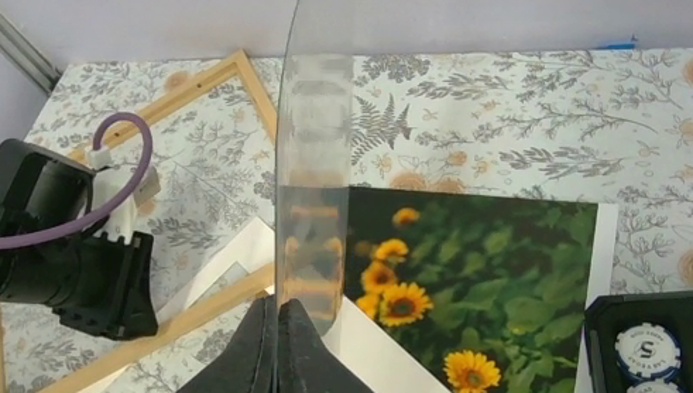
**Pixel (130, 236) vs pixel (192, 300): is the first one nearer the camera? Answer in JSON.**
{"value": true}

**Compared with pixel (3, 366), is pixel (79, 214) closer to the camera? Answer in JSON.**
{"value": true}

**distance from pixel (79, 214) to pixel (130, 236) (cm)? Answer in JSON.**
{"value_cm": 7.3}

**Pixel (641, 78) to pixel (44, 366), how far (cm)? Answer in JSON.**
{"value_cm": 68.5}

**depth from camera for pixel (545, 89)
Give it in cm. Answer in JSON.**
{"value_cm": 64.6}

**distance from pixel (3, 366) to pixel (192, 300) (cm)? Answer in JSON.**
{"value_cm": 25.0}

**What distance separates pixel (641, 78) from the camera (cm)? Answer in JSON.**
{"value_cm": 62.0}

